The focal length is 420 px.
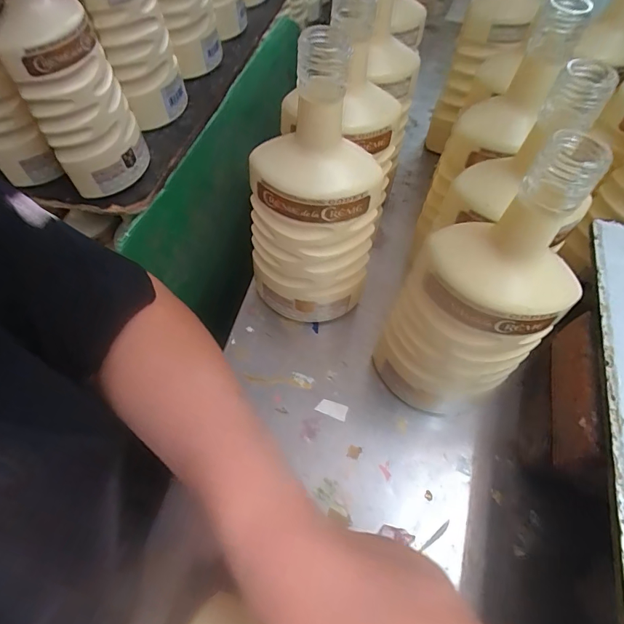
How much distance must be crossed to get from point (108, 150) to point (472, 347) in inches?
16.48

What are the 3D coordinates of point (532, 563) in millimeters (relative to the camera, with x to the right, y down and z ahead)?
(171, 195, 329)

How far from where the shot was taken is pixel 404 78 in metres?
0.39

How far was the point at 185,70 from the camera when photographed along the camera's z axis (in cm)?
59.1

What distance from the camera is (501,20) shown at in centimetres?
41.3

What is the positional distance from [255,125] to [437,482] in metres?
0.62

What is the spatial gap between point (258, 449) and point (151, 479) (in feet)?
0.48

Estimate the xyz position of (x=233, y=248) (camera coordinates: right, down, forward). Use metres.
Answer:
(-0.114, -0.092, 0.614)

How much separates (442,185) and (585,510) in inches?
11.61

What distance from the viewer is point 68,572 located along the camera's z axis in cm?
22.3

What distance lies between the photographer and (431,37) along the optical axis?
2.198ft

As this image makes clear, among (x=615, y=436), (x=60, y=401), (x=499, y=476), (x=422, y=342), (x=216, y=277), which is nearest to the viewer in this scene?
(x=60, y=401)

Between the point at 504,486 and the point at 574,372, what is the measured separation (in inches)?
4.64

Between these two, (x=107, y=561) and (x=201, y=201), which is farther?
(x=201, y=201)

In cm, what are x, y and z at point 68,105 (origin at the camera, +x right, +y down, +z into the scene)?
(-23.4, -19.8, 40.6)

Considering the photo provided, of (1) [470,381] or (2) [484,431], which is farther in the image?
(2) [484,431]

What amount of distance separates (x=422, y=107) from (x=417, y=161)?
121 mm

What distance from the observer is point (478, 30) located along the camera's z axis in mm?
434

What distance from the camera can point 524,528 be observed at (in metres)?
0.35

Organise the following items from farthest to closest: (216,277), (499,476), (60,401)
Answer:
1. (216,277)
2. (499,476)
3. (60,401)

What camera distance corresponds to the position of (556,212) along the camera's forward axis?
21.8cm

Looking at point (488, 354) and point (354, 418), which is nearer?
point (488, 354)

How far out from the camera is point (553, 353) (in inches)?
14.45
